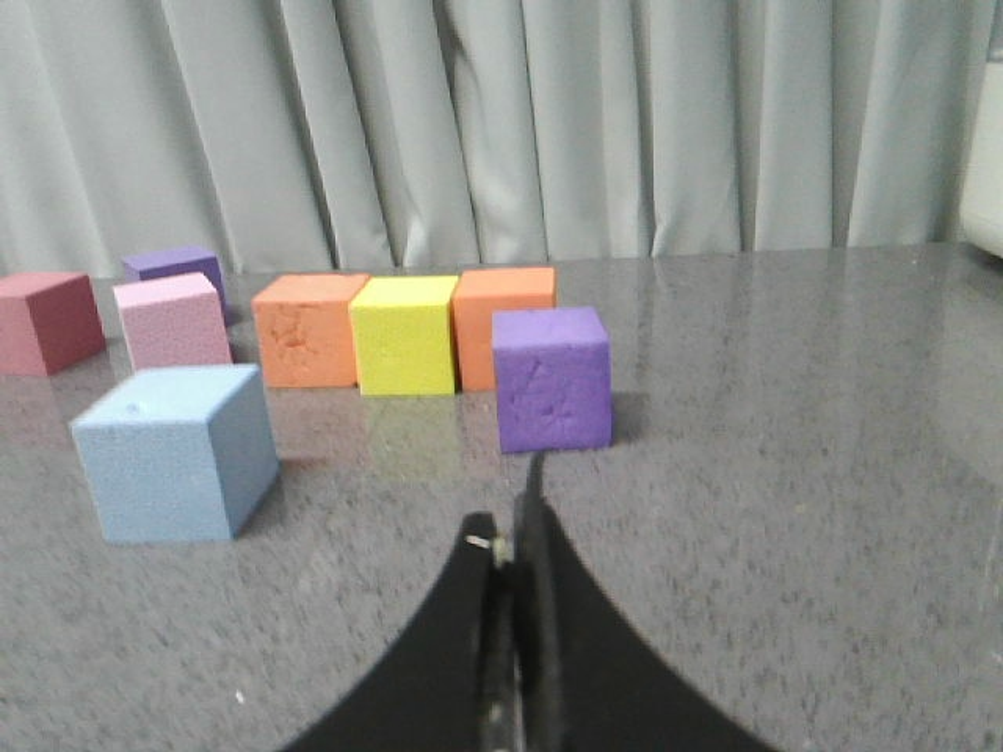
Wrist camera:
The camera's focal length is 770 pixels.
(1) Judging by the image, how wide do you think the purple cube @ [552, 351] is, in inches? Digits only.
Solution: 2
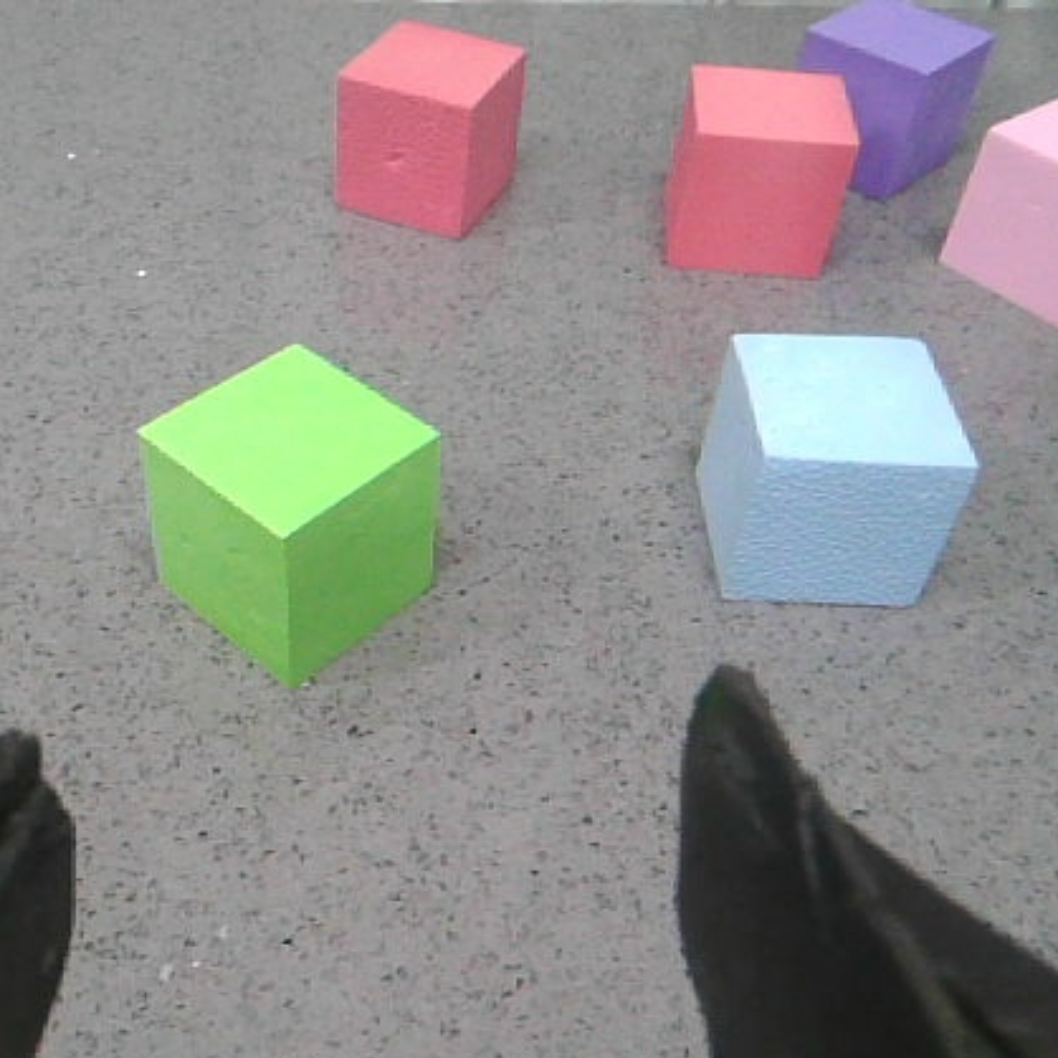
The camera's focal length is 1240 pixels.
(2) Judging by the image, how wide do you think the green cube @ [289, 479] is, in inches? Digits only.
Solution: 3
